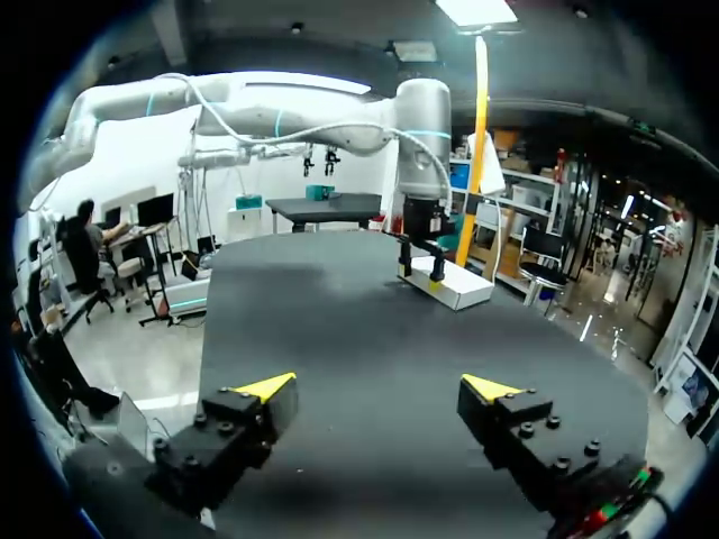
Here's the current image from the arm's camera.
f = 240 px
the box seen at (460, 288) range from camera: 48.2 centimetres
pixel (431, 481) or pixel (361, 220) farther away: pixel (361, 220)
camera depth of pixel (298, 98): 236.6 centimetres
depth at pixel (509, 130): 200.6 centimetres
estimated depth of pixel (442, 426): 22.8 centimetres
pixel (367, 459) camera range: 18.6 centimetres
